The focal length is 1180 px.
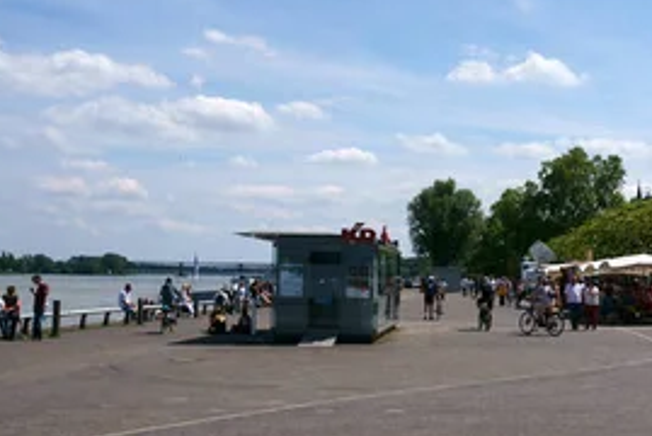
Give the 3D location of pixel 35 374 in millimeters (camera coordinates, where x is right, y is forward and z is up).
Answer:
(-4736, 20217, -2560)

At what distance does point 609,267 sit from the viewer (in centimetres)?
4039

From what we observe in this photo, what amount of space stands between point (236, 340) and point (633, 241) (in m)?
47.9

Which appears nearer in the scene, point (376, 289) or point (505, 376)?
point (505, 376)

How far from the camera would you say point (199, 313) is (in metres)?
52.1

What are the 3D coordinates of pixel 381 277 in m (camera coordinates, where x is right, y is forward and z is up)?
(1.45, 30.61, -1.53)

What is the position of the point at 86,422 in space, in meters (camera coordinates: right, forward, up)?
(-2.57, 13.26, -2.21)

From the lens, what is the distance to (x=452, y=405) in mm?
14344

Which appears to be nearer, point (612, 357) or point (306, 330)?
point (612, 357)

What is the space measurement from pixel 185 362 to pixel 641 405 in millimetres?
10923

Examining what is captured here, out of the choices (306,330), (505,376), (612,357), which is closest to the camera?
(505,376)

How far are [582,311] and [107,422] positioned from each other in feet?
81.3

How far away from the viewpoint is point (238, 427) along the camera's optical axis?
1261cm

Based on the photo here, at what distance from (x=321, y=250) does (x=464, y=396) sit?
13456 mm

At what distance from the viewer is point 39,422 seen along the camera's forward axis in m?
13.3

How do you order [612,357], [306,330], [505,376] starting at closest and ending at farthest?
1. [505,376]
2. [612,357]
3. [306,330]

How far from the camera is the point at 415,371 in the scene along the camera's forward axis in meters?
19.7

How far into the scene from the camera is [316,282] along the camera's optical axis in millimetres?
29163

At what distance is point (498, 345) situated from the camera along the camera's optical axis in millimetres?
27833

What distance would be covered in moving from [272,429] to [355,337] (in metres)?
16.4

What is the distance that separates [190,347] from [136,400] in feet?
40.5

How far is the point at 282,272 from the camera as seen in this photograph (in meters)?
29.4
